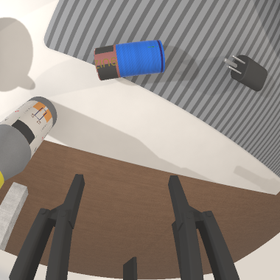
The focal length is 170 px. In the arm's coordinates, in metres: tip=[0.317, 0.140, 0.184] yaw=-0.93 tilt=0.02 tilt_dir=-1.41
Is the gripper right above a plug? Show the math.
Plug: at (247, 71)
Going straight down, the gripper lands at: (125, 130)
Error right in the picture ~ 0.129 m
Error up in the picture ~ 0.091 m
Picture right, in the arm's axes = (cos(yaw), sin(yaw)) = (cos(-0.93), sin(-0.93)) = (0.598, -0.802)
Picture up, in the arm's axes = (-sin(yaw), cos(yaw)) = (0.802, 0.598)
Move = error right * picture right + error up * picture up = 0.129 * (0.598, -0.802) + 0.091 * (0.802, 0.598) = (0.150, -0.049) m
New position = tip + move = (0.317, 0.140) + (0.150, -0.049) = (0.467, 0.091) m
Distance to move = sqrt(0.150**2 + (-0.049)**2) = 0.158 m
Lined up (within 0.02 m)? 0.158 >= 0.02, so no
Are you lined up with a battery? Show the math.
Battery: at (130, 59)
Going straight down, the gripper lands at: (125, 130)
Error right in the picture ~ 0.003 m
Error up in the picture ~ 0.088 m
Picture right, in the arm's axes = (cos(yaw), sin(yaw)) = (cos(-0.93), sin(-0.93)) = (0.598, -0.802)
Picture up, in the arm's axes = (-sin(yaw), cos(yaw)) = (0.802, 0.598)
Move = error right * picture right + error up * picture up = 0.003 * (0.598, -0.802) + 0.088 * (0.802, 0.598) = (0.072, 0.050) m
New position = tip + move = (0.317, 0.140) + (0.072, 0.050) = (0.389, 0.190) m
Distance to move = sqrt(0.072**2 + 0.050**2) = 0.088 m
Lined up (within 0.02 m)? 0.088 >= 0.02, so no
